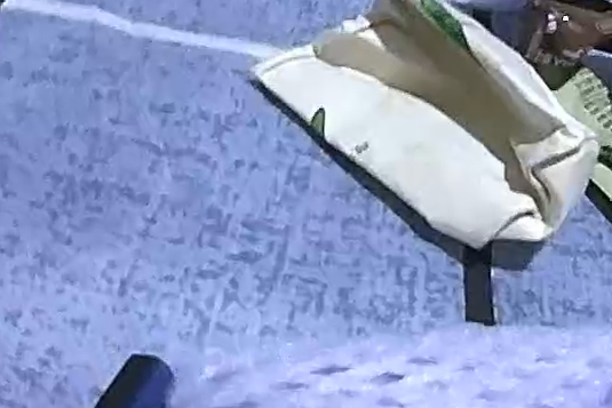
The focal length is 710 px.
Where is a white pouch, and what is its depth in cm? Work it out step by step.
Location: (413, 94)
Endpoints: (374, 177), (488, 32)
Span in pixels = √((488 - 374)² + (177 - 32)²) = 184 px
Actual span ≈ 4.3 cm
Distance = focal length · actual span / span in pixels = 710 · 4.3 / 184 = 16.6 cm
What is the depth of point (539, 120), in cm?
15.0
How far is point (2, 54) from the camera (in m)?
0.181
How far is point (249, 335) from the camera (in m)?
0.132
